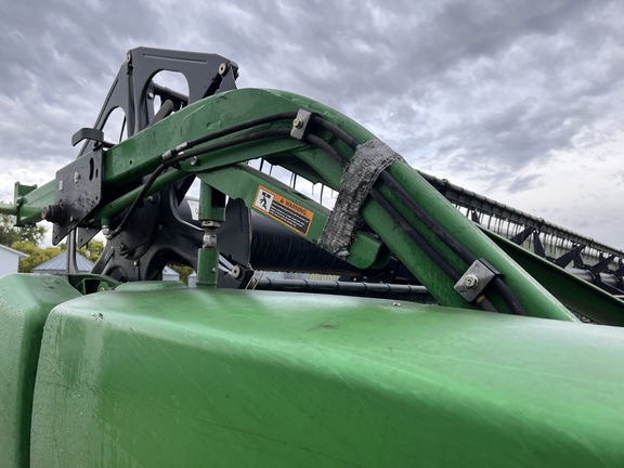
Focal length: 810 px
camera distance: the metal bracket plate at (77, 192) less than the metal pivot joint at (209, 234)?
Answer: no
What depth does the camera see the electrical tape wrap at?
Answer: 1.86 m
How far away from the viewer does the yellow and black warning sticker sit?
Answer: 2.04 m
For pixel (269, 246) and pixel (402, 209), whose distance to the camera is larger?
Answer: pixel (269, 246)
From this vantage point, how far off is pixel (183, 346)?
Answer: 1.65 m
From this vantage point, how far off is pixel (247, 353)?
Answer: 1.56 m
